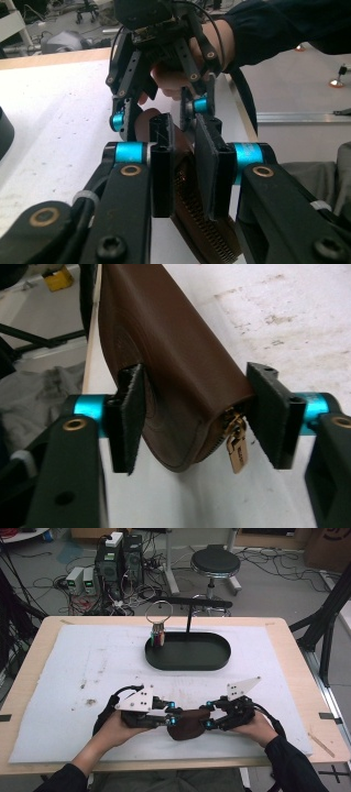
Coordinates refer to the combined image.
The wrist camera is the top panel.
Q1. How much farther away does the point at [345, 175] sit than the point at [286, 199]?
1: 358 millimetres 2: 165 millimetres 3: 243 millimetres 4: 112 millimetres
A1. 3: 243 millimetres

Q2. How much farther away does the point at [20, 28] sit than the point at [12, 75]?
1: 2789 millimetres 2: 1779 millimetres
A2. 2: 1779 millimetres

Q3. How much farther away does the point at [136, 86] sit than the pouch located at [195, 219]?
1: 161 millimetres 2: 279 millimetres 3: 93 millimetres
A3. 3: 93 millimetres

Q4. Please report the distance between the lens and the point at [86, 105].
1: 176 millimetres 2: 340 millimetres
A4. 2: 340 millimetres

Q5. What's the range from the camera to the point at [345, 35]?
1: 312 millimetres 2: 483 millimetres
A5. 1: 312 millimetres

Q6. How far does the point at [345, 175] sit from the pouch located at [195, 219]?
1: 279 millimetres 2: 425 millimetres
A6. 1: 279 millimetres

